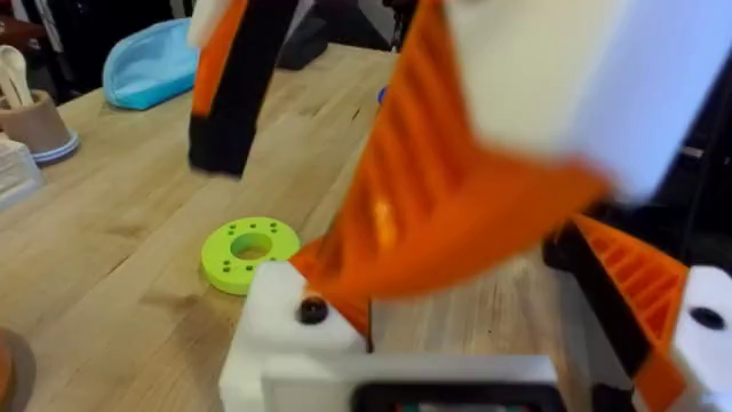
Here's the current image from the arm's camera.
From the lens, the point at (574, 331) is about 353 mm away.
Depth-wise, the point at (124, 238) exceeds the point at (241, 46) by 235 mm.
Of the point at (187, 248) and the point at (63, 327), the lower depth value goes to the point at (63, 327).
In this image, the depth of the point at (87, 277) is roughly 366 mm.
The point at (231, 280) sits 351 mm from the camera.
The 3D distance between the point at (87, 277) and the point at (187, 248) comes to 84 mm.
